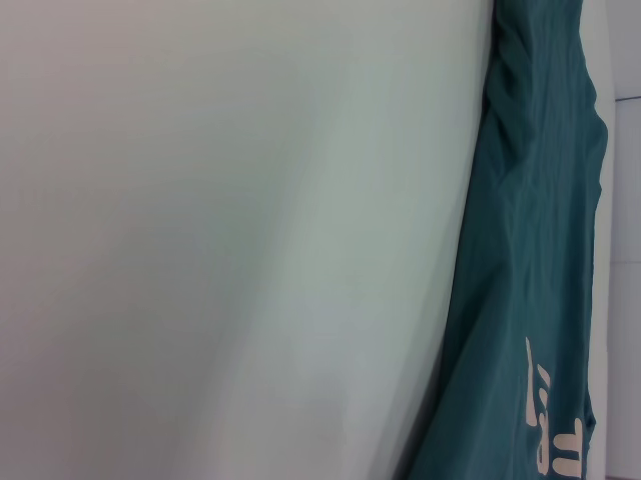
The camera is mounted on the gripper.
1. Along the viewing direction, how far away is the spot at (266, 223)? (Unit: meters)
0.15 m from the camera.
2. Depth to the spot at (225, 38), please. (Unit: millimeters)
Close to 134 mm.
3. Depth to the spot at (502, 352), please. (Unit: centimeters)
Approximately 26 cm.
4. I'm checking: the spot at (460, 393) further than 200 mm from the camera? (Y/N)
Y
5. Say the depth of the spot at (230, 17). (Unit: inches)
Estimated at 5 in.
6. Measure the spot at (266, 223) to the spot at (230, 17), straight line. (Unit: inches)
~2 in
